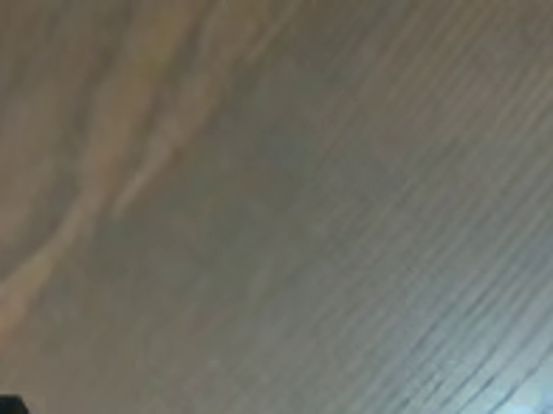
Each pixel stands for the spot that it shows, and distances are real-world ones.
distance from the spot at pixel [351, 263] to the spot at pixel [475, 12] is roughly 101 mm
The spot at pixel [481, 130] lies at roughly 314 mm from the camera.
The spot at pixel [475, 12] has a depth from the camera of 305 mm.
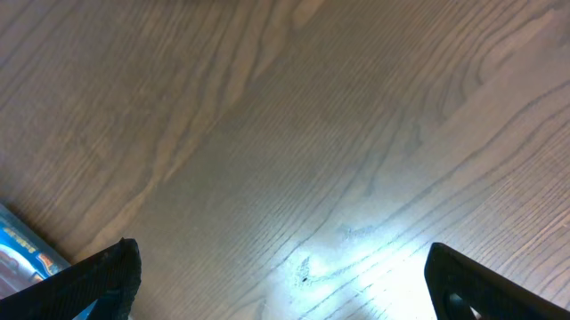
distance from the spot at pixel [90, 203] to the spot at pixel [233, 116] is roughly 204 mm
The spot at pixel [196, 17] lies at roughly 304 mm from the camera.
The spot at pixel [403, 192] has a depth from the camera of 322 mm.
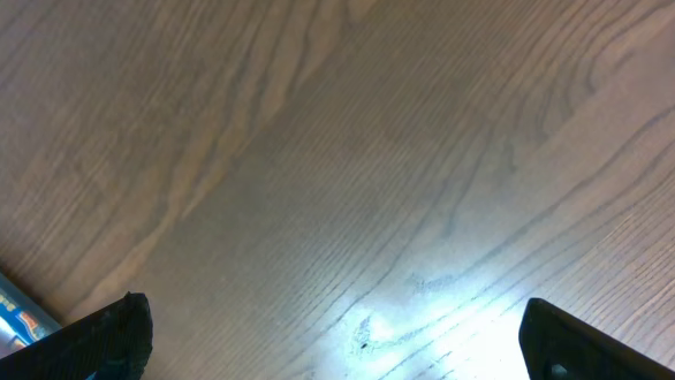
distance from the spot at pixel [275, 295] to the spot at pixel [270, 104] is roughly 170 mm
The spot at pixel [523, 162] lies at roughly 312 mm from the camera.
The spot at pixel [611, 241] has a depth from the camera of 319 mm.
